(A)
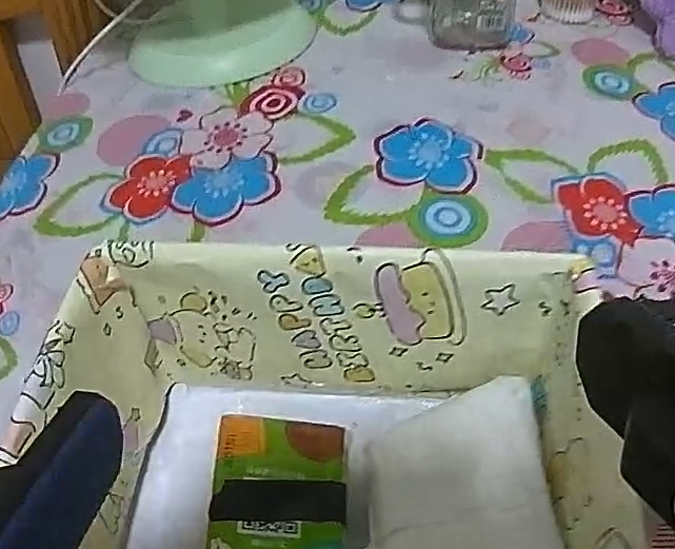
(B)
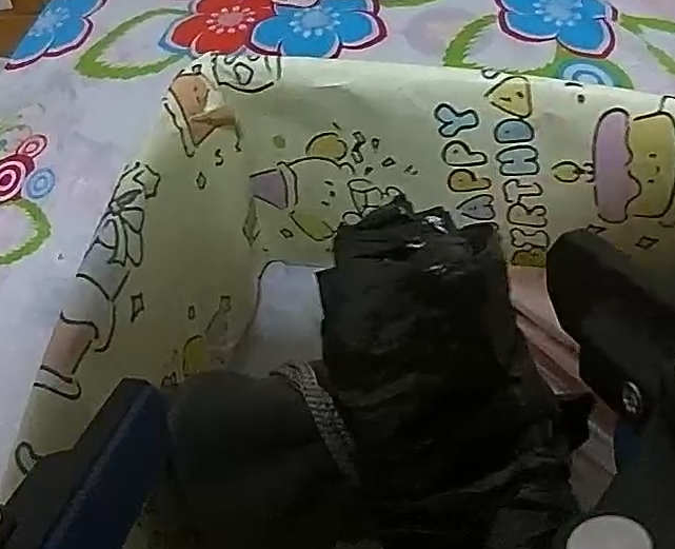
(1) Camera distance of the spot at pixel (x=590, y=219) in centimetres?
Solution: 18.7 cm.
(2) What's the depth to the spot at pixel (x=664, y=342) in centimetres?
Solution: 7.9 cm.
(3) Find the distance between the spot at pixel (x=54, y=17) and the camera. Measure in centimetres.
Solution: 36.3 cm.
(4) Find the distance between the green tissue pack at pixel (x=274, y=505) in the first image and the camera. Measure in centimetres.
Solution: 24.0 cm.
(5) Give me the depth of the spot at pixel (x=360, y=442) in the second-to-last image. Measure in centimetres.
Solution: 27.9 cm.
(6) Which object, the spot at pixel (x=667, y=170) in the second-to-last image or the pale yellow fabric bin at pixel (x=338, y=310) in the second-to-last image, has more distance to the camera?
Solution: The spot at pixel (x=667, y=170) in the second-to-last image.
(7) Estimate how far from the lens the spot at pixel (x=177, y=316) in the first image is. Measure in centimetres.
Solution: 26.9 cm.
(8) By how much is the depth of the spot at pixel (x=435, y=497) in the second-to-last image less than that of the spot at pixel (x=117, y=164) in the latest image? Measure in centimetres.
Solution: 6.2 cm.
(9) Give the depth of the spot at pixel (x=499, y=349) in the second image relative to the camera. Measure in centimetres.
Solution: 12.5 cm.
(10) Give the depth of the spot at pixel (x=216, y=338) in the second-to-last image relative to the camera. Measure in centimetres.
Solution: 27.4 cm.
